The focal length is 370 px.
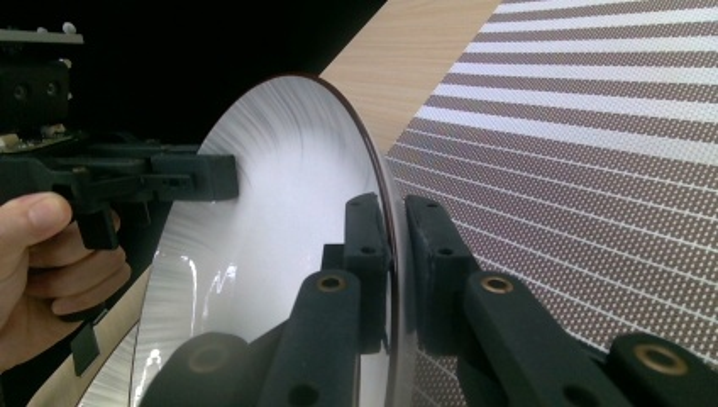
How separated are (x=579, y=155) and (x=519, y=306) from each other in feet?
0.481

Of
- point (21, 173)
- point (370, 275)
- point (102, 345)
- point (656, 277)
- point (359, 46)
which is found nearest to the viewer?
point (370, 275)

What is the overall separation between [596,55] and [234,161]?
21.3 centimetres

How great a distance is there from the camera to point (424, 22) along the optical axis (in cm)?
33.0

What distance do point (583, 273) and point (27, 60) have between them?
28.5cm

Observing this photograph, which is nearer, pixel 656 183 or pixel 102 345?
pixel 656 183

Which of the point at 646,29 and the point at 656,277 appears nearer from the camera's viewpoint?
the point at 656,277

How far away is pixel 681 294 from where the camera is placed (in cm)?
12.8

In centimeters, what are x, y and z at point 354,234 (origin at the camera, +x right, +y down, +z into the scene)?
(-0.1, 0.7, 8.3)

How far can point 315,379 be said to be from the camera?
48 mm

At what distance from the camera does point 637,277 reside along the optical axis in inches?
5.41

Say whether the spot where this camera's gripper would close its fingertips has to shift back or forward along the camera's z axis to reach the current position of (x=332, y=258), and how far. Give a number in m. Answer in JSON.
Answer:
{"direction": "back", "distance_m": 0.028}

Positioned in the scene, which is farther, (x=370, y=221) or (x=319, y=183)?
(x=319, y=183)

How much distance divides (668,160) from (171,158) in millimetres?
230

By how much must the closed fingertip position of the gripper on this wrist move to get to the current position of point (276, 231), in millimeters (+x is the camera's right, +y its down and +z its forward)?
(-49, 8, 72)

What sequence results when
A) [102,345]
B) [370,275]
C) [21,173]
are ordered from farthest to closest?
[102,345]
[21,173]
[370,275]

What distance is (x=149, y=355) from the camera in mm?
191

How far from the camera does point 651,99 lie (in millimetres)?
177

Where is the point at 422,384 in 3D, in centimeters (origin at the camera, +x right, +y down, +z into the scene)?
(2.7, 7.5, 15.2)

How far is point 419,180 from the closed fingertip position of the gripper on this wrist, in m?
0.113

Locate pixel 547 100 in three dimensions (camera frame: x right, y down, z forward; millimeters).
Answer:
(108, -58, 208)

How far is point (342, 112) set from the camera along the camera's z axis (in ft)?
0.449

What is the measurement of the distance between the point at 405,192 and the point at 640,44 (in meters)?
0.151

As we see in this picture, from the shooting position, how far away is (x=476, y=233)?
0.181 meters

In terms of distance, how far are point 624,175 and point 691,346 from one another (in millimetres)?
73

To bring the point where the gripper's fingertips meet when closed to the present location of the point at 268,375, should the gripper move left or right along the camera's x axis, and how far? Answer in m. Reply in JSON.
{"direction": "left", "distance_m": 0.021}

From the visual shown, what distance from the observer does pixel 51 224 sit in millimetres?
165
